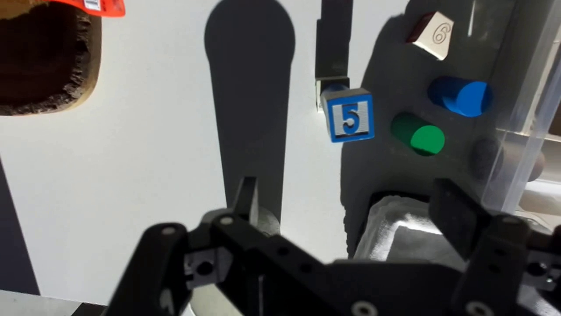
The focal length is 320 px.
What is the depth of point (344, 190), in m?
0.358
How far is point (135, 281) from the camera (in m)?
0.085
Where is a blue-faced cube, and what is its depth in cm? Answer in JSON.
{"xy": [347, 104], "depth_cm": 20.5}
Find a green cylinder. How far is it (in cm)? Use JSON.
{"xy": [413, 131], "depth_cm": 27.7}
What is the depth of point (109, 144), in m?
0.351
